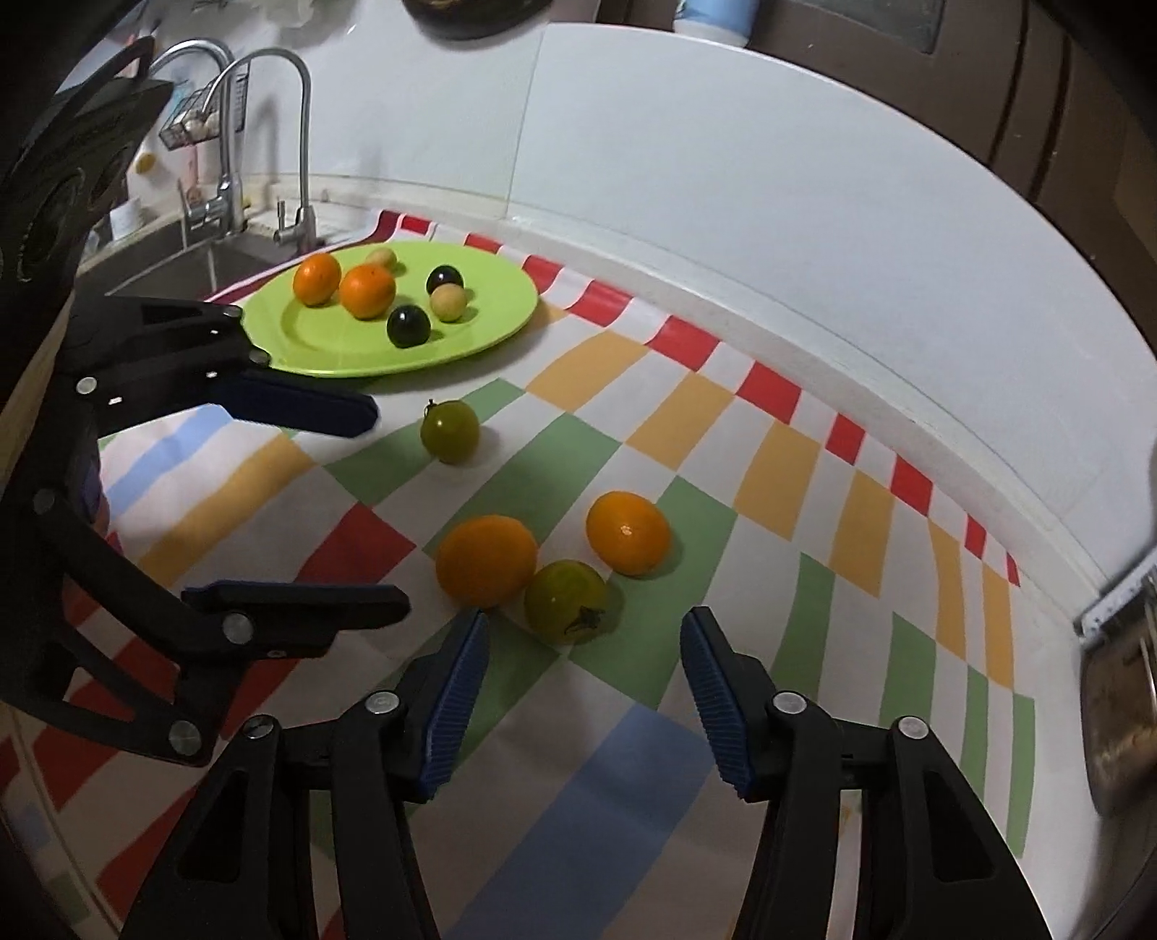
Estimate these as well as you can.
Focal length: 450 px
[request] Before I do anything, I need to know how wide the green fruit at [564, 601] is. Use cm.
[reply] 2.8 centimetres
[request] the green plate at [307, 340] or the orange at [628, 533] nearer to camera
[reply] the orange
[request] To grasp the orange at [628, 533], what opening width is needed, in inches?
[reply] 1.4 inches
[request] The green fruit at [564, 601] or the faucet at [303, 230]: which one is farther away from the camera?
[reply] the faucet
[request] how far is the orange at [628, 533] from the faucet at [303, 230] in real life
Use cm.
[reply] 48.2 centimetres
